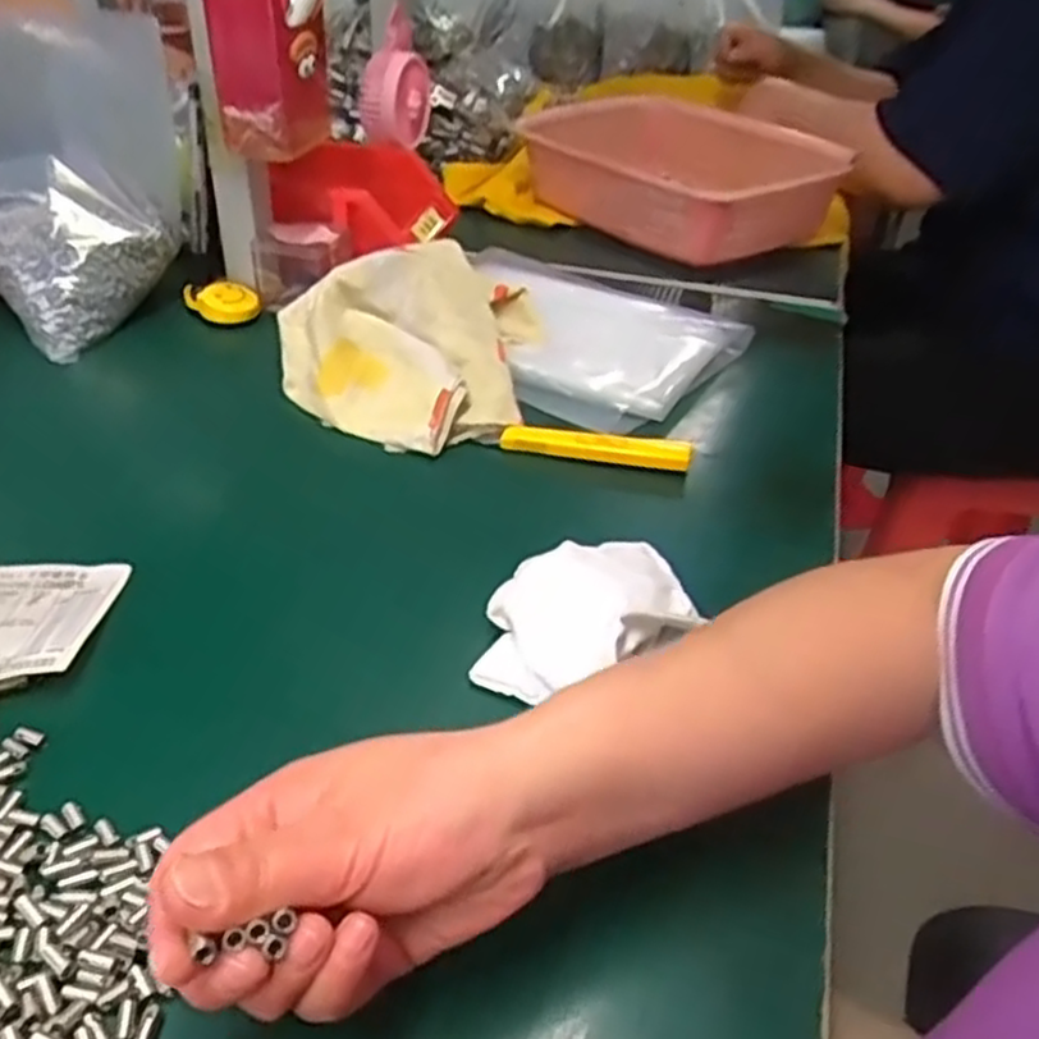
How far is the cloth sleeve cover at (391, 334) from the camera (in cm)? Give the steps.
Endpoints: (279, 334), (533, 334)
Real span: about 16.5 cm
Span in pixels = 533 - 279 = 254 px
Focal length: about 940 px
Depth = focal length * real span / span in pixels = 940 * 16.5 / 254 = 61.1 cm
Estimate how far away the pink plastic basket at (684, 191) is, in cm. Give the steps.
Endpoints: (517, 131), (823, 218)
Real span: about 31.0 cm
Span in pixels = sqrt((823 - 517)^2 + (218 - 131)^2) = 318 px
Depth = focal length * real span / span in pixels = 940 * 31.0 / 318 = 91.6 cm
